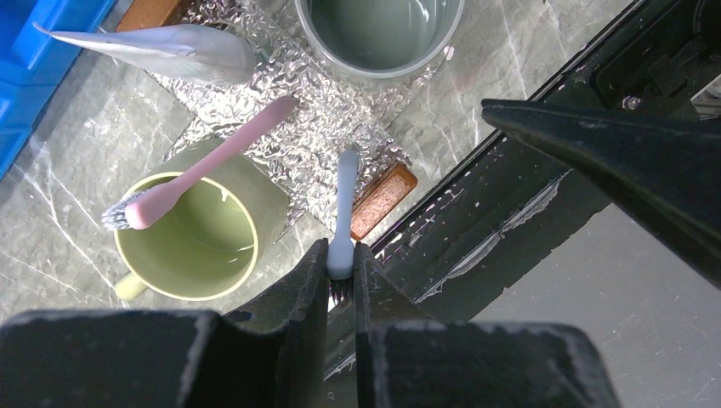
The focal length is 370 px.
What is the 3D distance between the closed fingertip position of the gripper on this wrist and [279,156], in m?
0.114

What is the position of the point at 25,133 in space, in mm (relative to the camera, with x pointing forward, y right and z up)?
(272, -250, 54)

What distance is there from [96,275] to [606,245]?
1.559 ft

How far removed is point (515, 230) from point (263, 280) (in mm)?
236

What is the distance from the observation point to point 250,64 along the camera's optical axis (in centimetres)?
21.7

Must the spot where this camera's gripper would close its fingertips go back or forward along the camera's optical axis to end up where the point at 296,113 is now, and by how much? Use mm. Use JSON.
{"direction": "forward", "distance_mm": 82}

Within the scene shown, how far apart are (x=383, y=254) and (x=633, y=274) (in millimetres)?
242

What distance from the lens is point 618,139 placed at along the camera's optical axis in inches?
2.67

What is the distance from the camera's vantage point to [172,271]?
258mm

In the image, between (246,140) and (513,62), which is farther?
(513,62)

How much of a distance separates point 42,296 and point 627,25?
0.557 m

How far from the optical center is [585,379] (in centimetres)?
3.1

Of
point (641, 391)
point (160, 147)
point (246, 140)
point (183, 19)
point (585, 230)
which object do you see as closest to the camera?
point (246, 140)

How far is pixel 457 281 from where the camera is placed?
344 mm

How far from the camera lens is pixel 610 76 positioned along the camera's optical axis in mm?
285

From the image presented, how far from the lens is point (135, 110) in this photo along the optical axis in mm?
291

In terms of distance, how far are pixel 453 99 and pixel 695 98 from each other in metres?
0.198

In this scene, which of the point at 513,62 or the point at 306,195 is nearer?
the point at 306,195

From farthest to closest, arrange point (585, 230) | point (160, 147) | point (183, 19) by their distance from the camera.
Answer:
point (585, 230), point (160, 147), point (183, 19)

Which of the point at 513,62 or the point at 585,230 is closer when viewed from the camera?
the point at 513,62

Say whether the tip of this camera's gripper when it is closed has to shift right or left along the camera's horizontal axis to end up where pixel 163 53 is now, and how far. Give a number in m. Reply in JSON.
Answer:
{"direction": "left", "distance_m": 0.061}

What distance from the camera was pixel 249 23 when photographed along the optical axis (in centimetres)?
21.6

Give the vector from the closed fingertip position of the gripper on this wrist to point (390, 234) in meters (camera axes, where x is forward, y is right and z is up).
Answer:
(0.183, 0.034, -0.008)

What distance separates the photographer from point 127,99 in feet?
0.945

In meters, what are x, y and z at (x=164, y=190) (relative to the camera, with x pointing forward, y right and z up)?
(0.128, -0.069, 0.005)

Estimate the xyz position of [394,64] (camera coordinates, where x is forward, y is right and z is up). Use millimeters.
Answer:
(283, 27, 110)

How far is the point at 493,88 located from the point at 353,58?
114 mm
